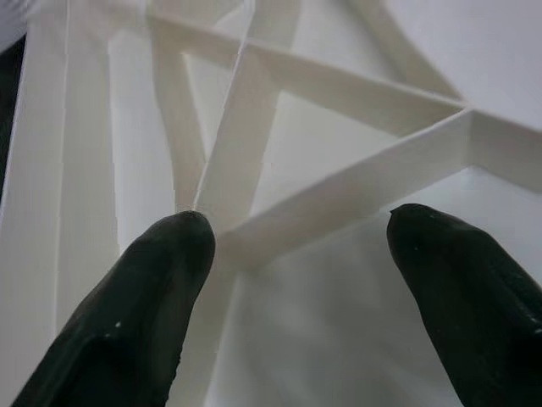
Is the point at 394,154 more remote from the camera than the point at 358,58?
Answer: No.
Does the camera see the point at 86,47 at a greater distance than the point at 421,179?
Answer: Yes.
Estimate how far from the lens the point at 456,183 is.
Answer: 11.7 centimeters.
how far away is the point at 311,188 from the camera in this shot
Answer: 11.2 centimeters.
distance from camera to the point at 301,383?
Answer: 11.3 centimeters.
